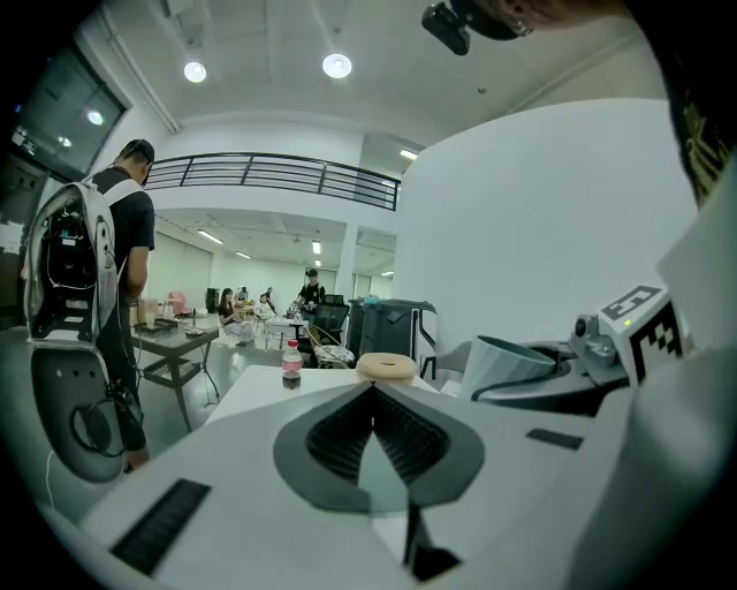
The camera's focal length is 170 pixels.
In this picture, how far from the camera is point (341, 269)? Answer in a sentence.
The depth is 292 cm.
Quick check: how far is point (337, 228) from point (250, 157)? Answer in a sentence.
It comes to 242 cm.
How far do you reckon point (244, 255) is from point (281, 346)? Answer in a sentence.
I'd say 428 cm.
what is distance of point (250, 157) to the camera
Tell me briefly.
Somewhere near 253 cm.
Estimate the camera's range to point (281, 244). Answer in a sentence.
Its depth is about 467 cm.
